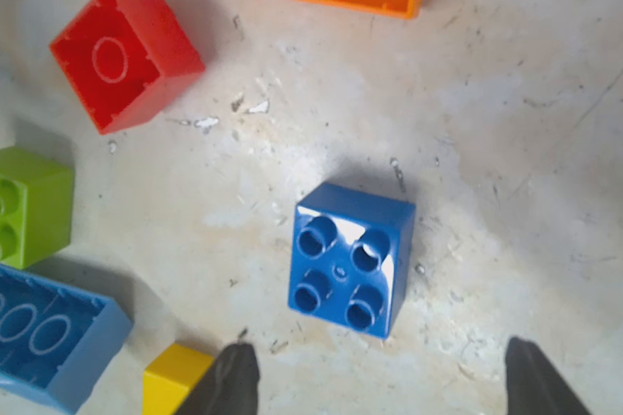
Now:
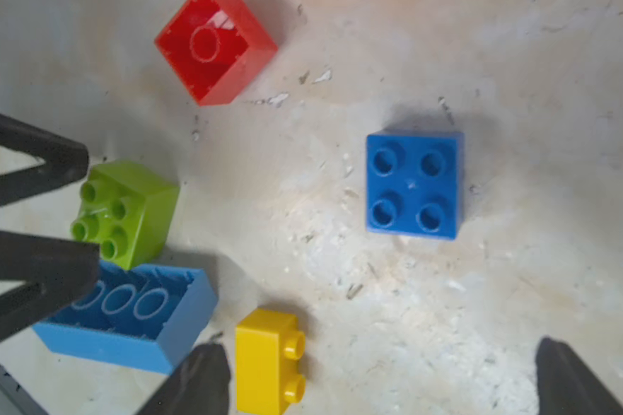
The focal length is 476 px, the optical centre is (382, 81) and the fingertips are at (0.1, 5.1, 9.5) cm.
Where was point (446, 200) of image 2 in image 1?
[380, 294]
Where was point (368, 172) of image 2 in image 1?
[294, 246]
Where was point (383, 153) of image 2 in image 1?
[311, 232]
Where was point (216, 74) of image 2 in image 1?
[121, 101]
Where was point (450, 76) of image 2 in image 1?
[407, 135]
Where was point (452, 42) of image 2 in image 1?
[413, 95]
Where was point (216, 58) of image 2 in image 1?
[123, 78]
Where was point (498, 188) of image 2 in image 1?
[447, 272]
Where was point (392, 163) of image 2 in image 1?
[321, 244]
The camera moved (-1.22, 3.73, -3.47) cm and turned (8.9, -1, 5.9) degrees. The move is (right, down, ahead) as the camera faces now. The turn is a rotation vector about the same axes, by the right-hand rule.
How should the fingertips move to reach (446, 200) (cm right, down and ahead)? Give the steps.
Same point in image 1: (380, 294)
Lens distortion: small
Without the rotation = (380, 294) rotated by (-8.9, 1, -5.9) degrees = (416, 389)
Disparity in y = 389 − 200 = 189 px
Pixels from centre = 389 − 81 = 308 px
Depth = (focal length × move down − pixels from centre × move ahead) / disparity = (476 × 3.73 − 308 × (-3.47)) / 189 = (1775.48 − (-1068.76)) / 189 = 2844.24 / 189 = 15.0 cm
Right of the camera ≈ 2.0 cm
Down from the camera ≈ 3.5 cm
Offset = (right, down, depth) − fingertips = (2.0, 3.5, 15.0) − (0.1, 5.1, 9.5) = (1.9, -1.6, 5.5) cm
Between the fingers? no
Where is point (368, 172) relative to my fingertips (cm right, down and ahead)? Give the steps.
Same point in image 1: (294, 246)
Lens distortion: small
Without the rotation = (294, 246) rotated by (-8.9, 1, -5.9) degrees = (319, 342)
Disparity in y = 342 − 172 = 170 px
Pixels from centre = 342 − 81 = 261 px
Depth = (focal length × move down − pixels from centre × move ahead) / disparity = (476 × 3.73 − 261 × (-3.47)) / 170 = (1775.48 − (-905.67)) / 170 = 2681.15 / 170 = 15.8 cm
Right of the camera ≈ -0.5 cm
Down from the camera ≈ 2.8 cm
Offset = (right, down, depth) − fingertips = (-0.5, 2.8, 15.8) − (0.1, 5.1, 9.5) = (-0.6, -2.3, 6.3) cm
Between the fingers? no
